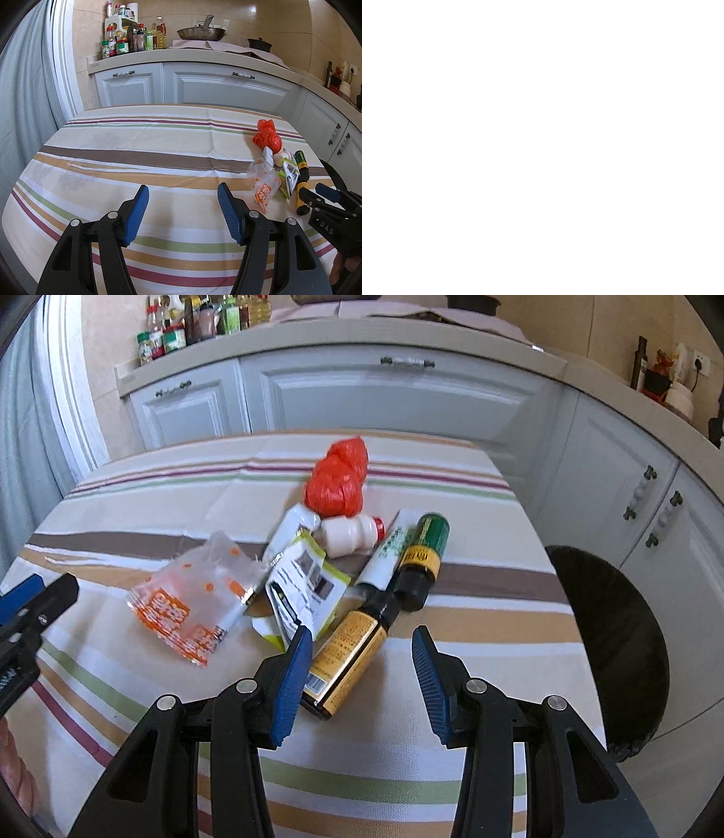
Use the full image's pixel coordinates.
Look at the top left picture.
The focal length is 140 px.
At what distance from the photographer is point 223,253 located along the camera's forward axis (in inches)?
4.59

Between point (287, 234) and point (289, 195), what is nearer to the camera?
point (287, 234)

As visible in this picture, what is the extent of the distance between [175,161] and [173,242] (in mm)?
127

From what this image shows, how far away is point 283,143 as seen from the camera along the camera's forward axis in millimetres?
274

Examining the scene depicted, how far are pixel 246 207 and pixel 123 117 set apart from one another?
1.196 feet

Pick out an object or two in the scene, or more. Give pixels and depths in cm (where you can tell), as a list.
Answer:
- curtain (20, 102)
- red bag (268, 138): 22.6 cm
- wok (201, 33): 56.8 cm
- wrapper (264, 188): 13.8 cm

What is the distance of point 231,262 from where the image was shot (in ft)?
0.351

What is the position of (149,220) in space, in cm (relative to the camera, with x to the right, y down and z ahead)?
(-3.9, 8.0, 14.8)

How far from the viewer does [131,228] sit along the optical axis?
2.89 inches

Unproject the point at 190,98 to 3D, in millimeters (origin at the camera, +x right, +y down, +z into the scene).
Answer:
(41, -276, 673)

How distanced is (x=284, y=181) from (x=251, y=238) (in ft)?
0.551

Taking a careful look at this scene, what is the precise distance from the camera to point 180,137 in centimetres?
27.6

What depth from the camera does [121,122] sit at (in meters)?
0.325

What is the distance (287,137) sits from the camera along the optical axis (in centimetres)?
29.3

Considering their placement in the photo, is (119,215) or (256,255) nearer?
(256,255)

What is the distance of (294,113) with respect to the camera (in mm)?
642

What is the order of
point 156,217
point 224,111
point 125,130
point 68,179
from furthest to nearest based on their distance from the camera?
point 224,111 → point 125,130 → point 68,179 → point 156,217

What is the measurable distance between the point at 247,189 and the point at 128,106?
0.405 meters
